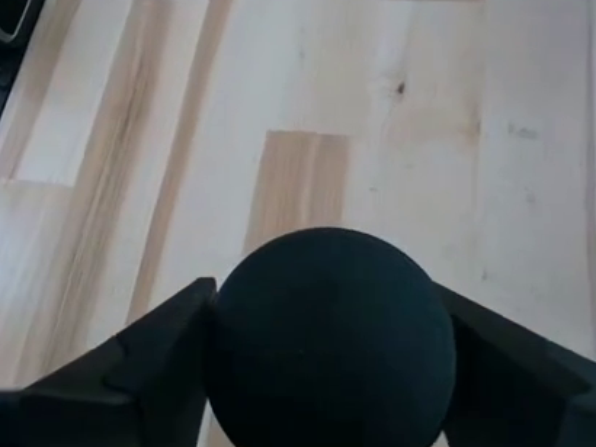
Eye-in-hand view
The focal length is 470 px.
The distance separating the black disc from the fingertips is 25 millimetres.
